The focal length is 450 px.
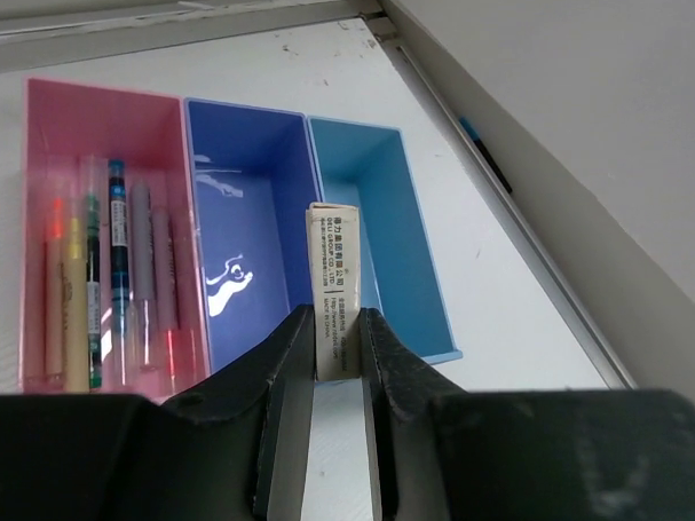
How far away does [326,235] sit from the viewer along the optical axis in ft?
0.453

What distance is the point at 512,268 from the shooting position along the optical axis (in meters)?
0.428

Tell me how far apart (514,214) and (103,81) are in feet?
1.279

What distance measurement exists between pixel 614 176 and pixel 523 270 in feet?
0.382

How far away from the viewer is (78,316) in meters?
0.239

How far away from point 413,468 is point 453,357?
23.2 cm

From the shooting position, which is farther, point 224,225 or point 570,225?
point 570,225

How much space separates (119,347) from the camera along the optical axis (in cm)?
24.9

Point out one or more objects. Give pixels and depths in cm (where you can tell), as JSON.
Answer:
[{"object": "tray", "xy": [246, 105]}, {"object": "pens", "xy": [117, 271], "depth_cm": 25.9}, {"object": "white box", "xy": [336, 271], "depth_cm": 13.9}]

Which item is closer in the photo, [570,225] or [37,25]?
[37,25]

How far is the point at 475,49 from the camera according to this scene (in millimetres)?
433

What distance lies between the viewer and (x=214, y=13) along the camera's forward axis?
15.01 inches

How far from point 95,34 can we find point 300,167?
18.5cm

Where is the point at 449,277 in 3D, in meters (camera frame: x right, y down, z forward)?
(0.089, 0.015, 0.389)

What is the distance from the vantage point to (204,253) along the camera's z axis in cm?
29.6

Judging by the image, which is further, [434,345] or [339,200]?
[339,200]

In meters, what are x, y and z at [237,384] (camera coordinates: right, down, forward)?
(-0.020, 0.023, 0.082)

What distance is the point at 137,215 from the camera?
0.903ft
